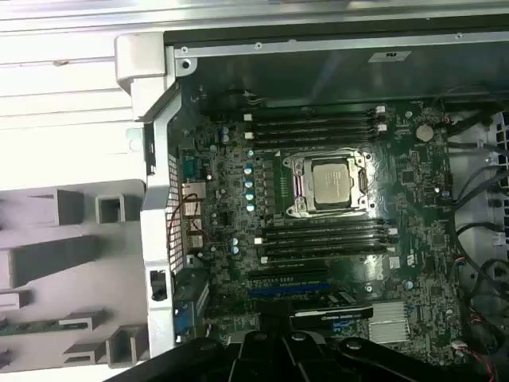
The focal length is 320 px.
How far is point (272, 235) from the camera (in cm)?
35.3
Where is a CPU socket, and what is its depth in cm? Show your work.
Pixel: (331, 178)
Opposite edges: (292, 185), (366, 180)
Span in the image = sqrt((366 - 292)^2 + (185 - 180)^2) = 74 px
True span ≈ 8.4 cm
Depth = focal length * true span / span in the image = 320 * 8.4 / 74 = 36.3 cm
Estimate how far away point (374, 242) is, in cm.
35.6
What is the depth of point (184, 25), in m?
0.380
